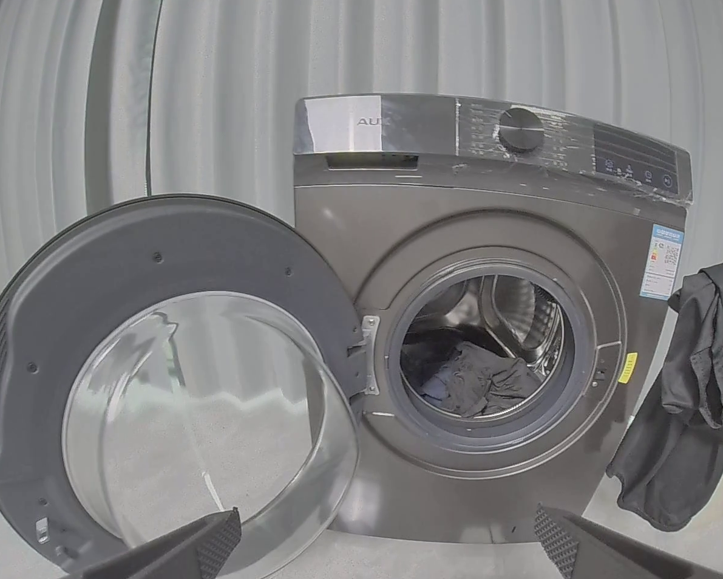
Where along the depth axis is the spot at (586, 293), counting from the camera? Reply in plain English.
Looks like 40.4 cm.

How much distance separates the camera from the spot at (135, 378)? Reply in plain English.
The depth is 21.8 cm.

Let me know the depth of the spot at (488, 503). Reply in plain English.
49.6 cm from the camera.

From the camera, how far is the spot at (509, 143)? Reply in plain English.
The camera is 35.9 cm from the spot at (509, 143).

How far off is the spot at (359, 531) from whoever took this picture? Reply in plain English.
Its depth is about 56.7 cm.

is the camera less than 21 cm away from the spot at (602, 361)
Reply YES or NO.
NO.

